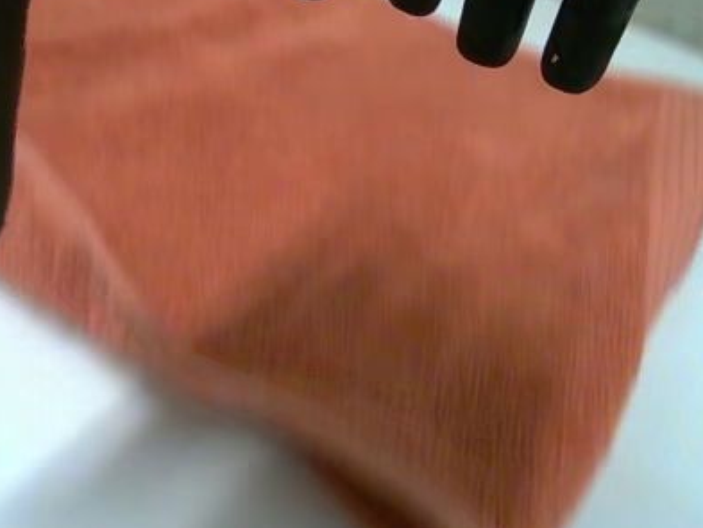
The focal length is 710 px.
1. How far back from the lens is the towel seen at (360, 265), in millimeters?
Looks like 267 millimeters.
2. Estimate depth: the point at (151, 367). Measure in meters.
I'd estimate 0.202 meters.
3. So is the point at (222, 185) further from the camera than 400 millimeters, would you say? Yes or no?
No.
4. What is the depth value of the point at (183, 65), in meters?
The depth is 0.353 meters.
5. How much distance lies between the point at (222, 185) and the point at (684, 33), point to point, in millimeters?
Estimated: 537 millimeters.
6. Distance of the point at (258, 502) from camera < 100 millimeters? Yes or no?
No.
